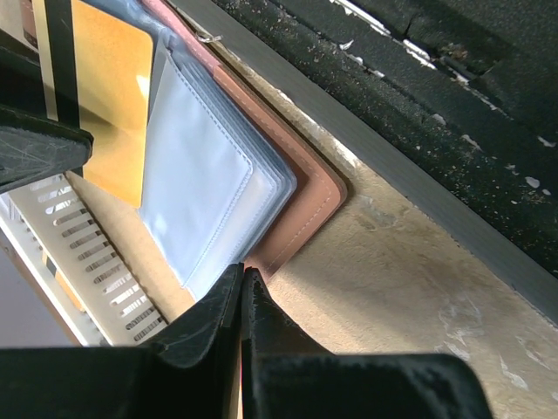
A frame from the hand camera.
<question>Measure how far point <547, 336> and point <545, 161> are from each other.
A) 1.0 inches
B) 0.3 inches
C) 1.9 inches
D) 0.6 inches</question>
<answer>C</answer>
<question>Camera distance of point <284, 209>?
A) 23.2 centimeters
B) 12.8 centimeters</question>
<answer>B</answer>
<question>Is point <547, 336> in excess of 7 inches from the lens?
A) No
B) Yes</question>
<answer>A</answer>
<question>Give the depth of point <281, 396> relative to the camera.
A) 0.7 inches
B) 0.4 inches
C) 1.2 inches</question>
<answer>C</answer>
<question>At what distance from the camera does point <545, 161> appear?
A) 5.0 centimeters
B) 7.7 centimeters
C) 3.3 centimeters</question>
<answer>B</answer>
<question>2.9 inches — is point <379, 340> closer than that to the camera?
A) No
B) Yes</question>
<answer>A</answer>
